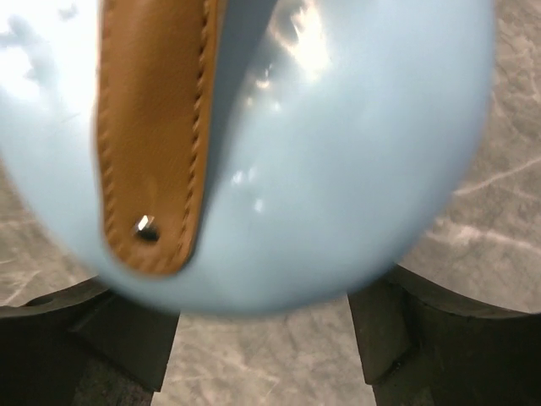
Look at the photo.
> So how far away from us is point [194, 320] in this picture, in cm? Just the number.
25.4
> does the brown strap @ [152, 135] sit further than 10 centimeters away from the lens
no
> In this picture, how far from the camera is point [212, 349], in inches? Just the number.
10.0
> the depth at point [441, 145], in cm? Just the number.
6.1
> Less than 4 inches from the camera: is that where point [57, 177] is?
yes
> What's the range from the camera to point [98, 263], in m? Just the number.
0.071
